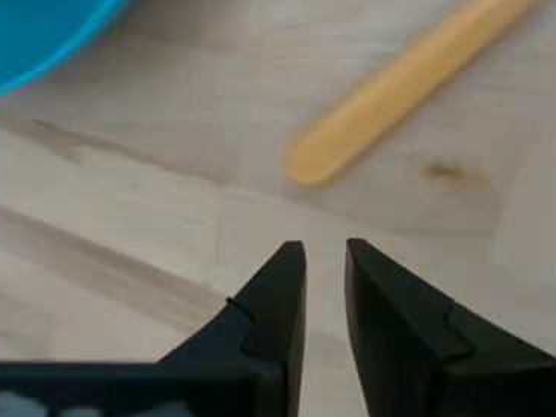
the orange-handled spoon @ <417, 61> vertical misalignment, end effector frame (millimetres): up: 36
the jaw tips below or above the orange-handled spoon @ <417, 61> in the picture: below
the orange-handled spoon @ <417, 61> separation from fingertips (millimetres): 77
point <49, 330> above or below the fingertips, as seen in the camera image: below
